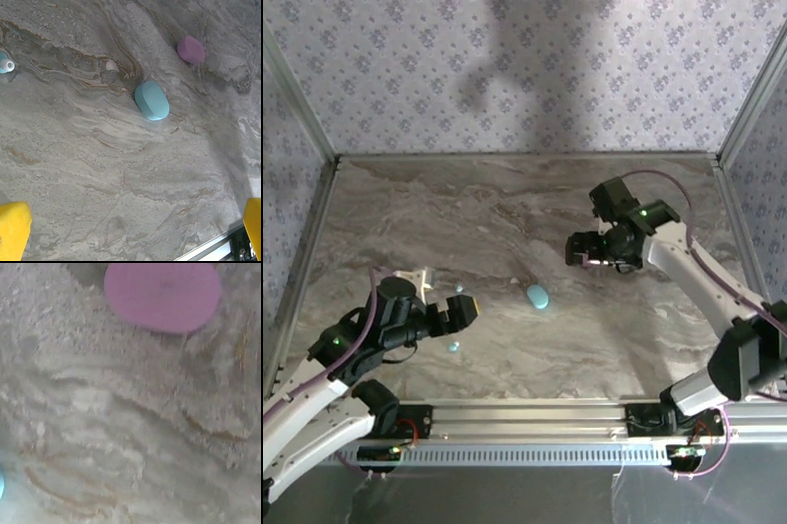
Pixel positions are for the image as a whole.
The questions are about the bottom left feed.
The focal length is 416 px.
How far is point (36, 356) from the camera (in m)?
0.25
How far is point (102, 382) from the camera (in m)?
0.25
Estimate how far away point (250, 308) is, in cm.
22.6
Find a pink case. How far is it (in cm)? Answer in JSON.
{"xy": [161, 288], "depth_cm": 20.8}
